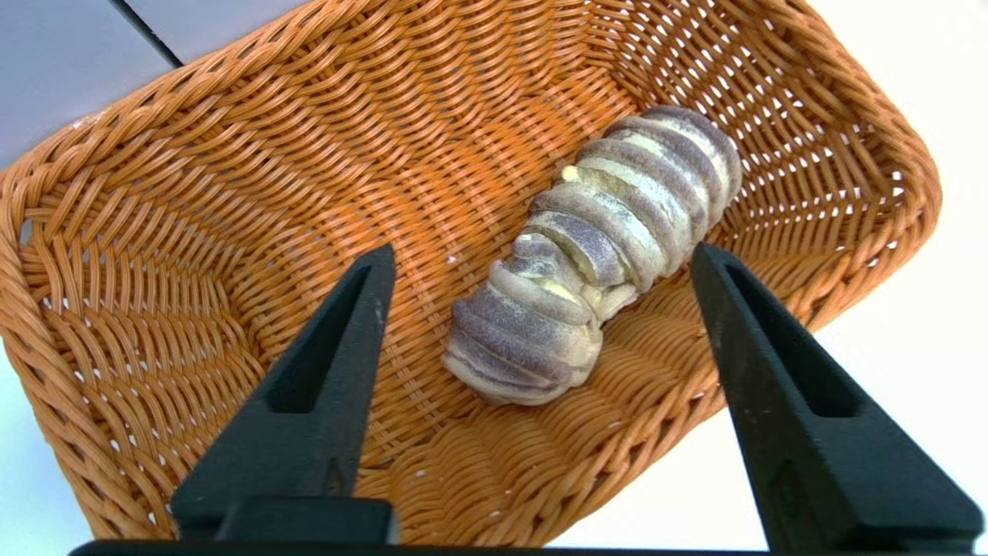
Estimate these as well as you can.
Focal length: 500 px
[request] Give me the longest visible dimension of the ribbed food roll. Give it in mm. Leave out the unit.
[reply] 155
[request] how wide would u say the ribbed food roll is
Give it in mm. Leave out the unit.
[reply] 59
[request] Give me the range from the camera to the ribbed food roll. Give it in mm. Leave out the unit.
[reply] 202
